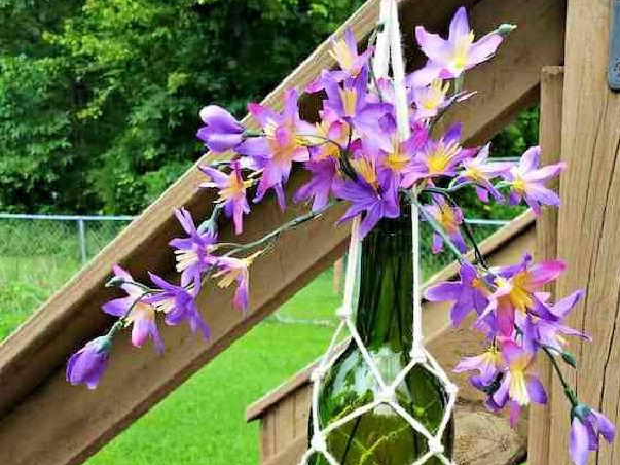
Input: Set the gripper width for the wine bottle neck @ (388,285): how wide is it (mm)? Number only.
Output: 27
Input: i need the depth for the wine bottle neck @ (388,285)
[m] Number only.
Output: 0.796
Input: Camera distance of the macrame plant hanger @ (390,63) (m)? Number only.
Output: 0.786
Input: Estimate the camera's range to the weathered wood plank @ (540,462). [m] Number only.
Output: 0.976
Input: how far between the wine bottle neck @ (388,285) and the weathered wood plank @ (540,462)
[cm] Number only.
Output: 23.0
